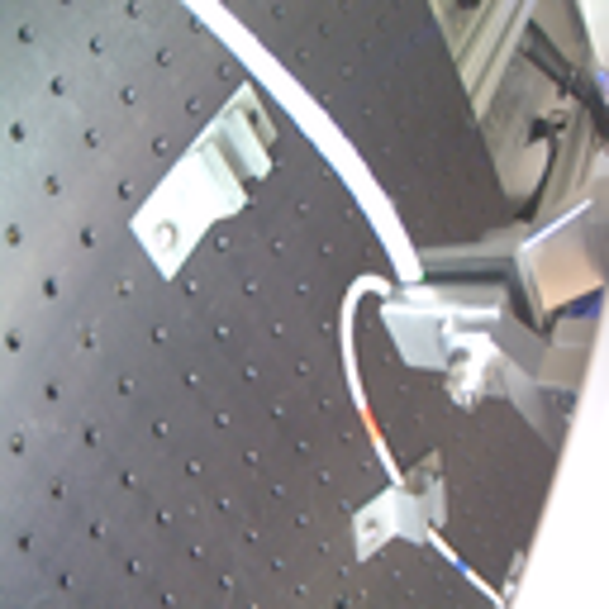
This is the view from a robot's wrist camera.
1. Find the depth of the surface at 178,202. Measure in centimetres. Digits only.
24.0
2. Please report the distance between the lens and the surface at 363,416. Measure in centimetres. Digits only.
31.0
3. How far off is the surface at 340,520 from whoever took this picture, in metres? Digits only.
0.312
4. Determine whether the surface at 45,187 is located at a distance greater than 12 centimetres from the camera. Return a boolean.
true
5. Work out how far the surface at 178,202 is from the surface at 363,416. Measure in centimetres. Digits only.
15.2
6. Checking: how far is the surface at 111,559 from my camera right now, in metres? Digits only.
0.223
